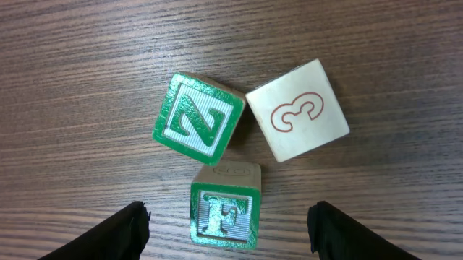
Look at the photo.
### Once the image is turned upside down by a half-turn rotation, is the pale whitish block at <293, 103> on the right or left of the green-faced cube at <203, 107>? Answer in JSON.
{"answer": "left"}

### Suppose a pointer is wrongly resting on the green-faced cube at <203, 107> instead of the pale whitish block at <293, 103>. To fix it, should it slide right or left in the picture? Answer in JSON.
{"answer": "right"}

